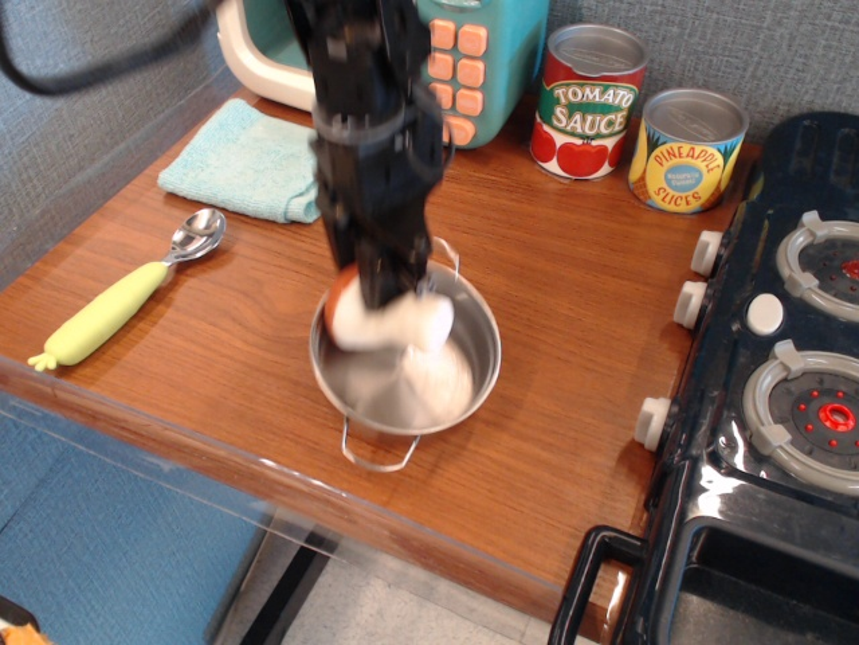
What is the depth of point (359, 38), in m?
0.322
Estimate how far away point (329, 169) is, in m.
0.393
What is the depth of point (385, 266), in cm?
38.7
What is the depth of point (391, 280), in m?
0.411
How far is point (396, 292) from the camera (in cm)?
42.0
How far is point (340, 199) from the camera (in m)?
0.381
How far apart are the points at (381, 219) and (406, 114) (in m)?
0.049
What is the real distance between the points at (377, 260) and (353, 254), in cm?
5.7
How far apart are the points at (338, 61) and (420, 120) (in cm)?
4.9
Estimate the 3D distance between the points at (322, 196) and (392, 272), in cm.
5.3
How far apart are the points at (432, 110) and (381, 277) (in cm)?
8.2
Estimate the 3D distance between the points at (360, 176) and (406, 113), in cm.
3.4
